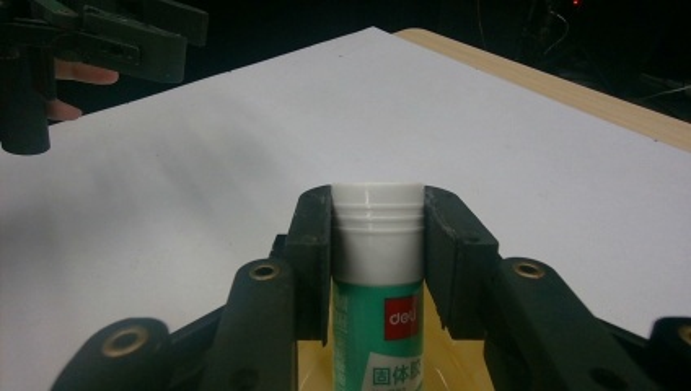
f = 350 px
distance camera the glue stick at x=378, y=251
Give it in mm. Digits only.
87

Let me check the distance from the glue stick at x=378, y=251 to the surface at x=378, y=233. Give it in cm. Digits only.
0.4

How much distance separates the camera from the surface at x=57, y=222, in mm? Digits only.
272

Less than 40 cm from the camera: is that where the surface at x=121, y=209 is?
Yes

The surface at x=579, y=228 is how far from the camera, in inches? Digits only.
9.9

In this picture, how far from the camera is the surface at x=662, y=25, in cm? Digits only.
116.1

